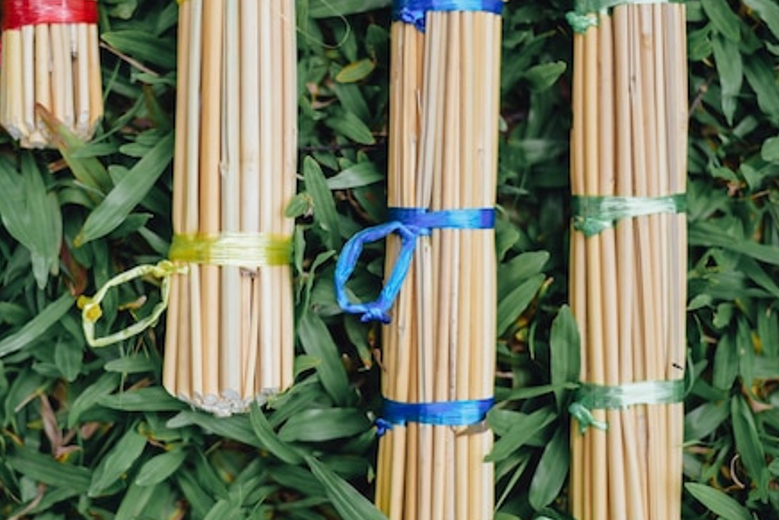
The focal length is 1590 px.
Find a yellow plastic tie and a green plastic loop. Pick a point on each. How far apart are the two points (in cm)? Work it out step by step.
Yellow plastic tie: at (231, 249), depth ≈ 50.5 cm
Green plastic loop: at (140, 326), depth ≈ 51.9 cm
Difference in the image plane ≈ 3.9 cm
Depth difference = 51.9 − 50.5 = 1.4 cm
Total distance = √(difference in the image plane² + depth difference²) = √(3.9² + 1.4²) = 4.1 cm
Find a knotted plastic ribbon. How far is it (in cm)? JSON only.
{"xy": [179, 263], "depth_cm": 51.3}
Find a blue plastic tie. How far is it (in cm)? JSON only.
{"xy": [408, 240], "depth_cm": 50.8}
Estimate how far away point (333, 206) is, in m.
0.528
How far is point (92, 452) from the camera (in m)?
0.545
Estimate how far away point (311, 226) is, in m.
0.531
